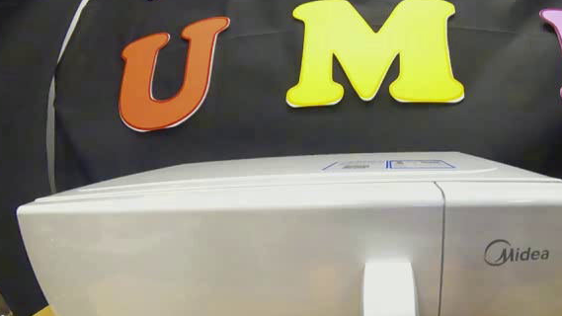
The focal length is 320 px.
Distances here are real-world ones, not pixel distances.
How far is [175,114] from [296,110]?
0.878 ft

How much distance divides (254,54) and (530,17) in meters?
0.572

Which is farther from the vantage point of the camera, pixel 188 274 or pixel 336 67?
pixel 336 67

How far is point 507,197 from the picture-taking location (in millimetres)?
99

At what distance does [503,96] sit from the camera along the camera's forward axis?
467 mm

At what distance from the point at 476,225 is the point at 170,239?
13.8cm

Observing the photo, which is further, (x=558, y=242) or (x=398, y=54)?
(x=398, y=54)

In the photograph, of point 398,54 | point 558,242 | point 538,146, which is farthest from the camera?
point 398,54

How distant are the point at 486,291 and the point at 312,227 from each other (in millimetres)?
83

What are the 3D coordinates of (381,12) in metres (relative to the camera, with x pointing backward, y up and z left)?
(-0.563, 0.346, -0.169)

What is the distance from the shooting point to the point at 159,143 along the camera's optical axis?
0.663 metres

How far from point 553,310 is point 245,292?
152mm

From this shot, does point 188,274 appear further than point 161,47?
No

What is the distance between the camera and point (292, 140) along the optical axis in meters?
0.596

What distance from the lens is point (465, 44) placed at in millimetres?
504

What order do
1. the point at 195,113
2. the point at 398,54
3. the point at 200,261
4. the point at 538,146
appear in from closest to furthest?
the point at 200,261
the point at 538,146
the point at 398,54
the point at 195,113

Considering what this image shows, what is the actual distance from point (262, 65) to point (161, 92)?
23.8 centimetres

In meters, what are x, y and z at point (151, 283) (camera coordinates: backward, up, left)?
(-0.150, -0.069, 0.076)

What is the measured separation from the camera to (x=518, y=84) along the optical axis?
455mm

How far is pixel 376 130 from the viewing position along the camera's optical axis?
0.554 m

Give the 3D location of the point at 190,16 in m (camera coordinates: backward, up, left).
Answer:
(-0.669, 0.386, 0.249)

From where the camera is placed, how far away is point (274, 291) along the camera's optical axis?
128 millimetres

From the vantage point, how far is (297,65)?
1.983 feet
